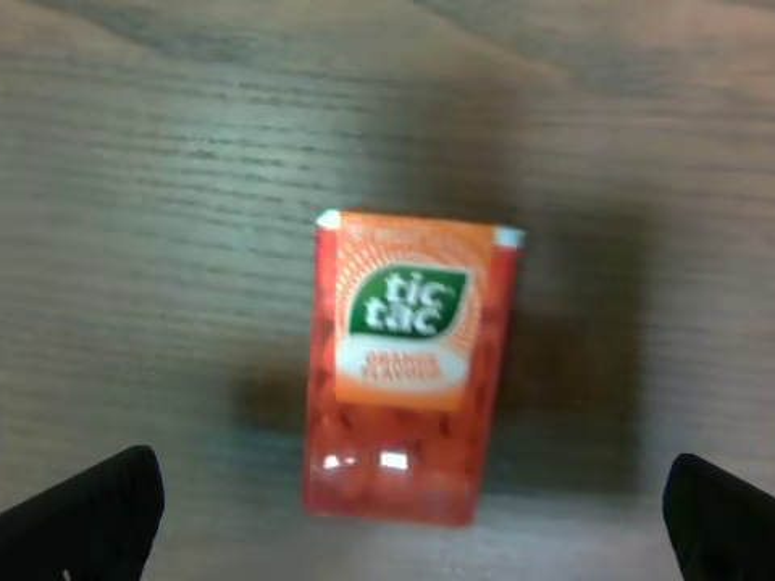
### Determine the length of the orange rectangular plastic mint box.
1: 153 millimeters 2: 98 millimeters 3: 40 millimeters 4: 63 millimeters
4

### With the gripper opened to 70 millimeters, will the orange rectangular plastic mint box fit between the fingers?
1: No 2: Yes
2

